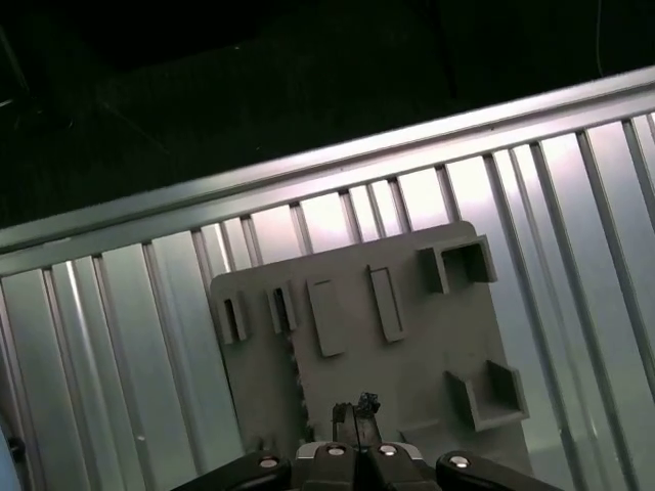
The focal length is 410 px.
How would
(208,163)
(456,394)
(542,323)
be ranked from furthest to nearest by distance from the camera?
(208,163)
(542,323)
(456,394)

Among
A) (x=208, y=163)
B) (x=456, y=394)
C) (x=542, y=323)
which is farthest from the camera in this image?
(x=208, y=163)

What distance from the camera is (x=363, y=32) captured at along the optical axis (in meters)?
1.14

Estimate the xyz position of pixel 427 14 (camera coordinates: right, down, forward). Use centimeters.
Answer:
(28.5, -67.4, 114.9)

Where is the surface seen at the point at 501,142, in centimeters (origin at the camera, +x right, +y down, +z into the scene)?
(14.0, -8.6, 32.3)

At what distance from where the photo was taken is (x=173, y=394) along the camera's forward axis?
306 mm

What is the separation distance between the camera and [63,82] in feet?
3.67

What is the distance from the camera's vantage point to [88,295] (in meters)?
0.31

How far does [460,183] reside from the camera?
1.051ft

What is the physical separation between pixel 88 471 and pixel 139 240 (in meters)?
0.18

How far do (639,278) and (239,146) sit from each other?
0.99 m

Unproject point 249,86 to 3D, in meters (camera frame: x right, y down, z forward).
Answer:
(-0.220, -0.458, 1.128)

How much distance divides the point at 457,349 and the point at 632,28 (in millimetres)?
1358

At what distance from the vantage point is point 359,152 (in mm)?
319

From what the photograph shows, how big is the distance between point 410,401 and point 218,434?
14.8 cm

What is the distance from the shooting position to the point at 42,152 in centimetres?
111.2

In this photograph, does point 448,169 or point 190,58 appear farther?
point 190,58

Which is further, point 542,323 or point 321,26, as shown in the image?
point 321,26

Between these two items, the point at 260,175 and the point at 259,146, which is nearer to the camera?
the point at 260,175

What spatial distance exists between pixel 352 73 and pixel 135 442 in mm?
1074

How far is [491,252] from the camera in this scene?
1.041 ft

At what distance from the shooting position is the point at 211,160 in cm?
111.3

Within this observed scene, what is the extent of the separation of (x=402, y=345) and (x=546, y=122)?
21.3 cm
